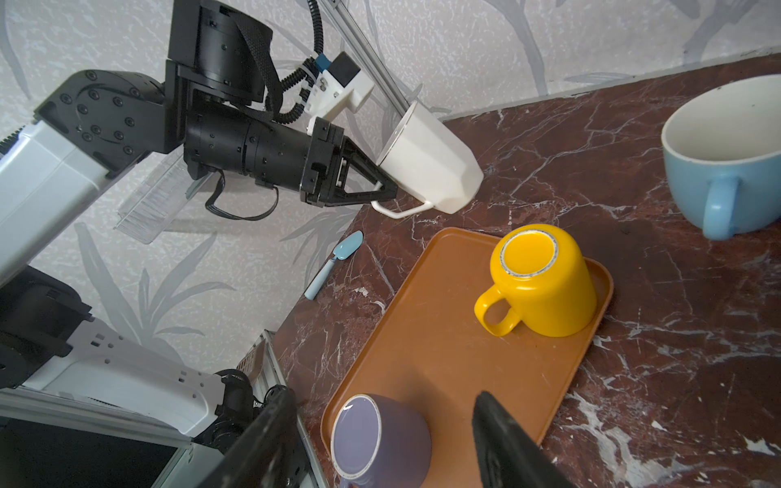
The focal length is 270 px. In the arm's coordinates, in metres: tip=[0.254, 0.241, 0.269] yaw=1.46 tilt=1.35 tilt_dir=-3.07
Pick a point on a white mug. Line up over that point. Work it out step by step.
White mug: pixel (426, 169)
Going straight down, the gripper lands: below the image
Error right in the image ≈ 0.016 m
Error up in the image ≈ 0.230 m
Image right, in the arm's axes = (cos(yaw), sin(yaw)) = (cos(1.46), sin(1.46)) = (0.111, 0.994)
Image up, in the arm's axes = (-sin(yaw), cos(yaw)) = (-0.994, 0.111)
Move = error right × image right + error up × image up = 0.016 × (0.111, 0.994) + 0.230 × (-0.994, 0.111) = (-0.227, 0.041) m
Goal = tip + move = (0.254, 0.241) + (-0.227, 0.041) = (0.027, 0.282) m
Length of the move = √((-0.227)² + 0.041²) = 0.231 m
Already lined up (within 0.02 m)? 0.231 ≥ 0.02, so no
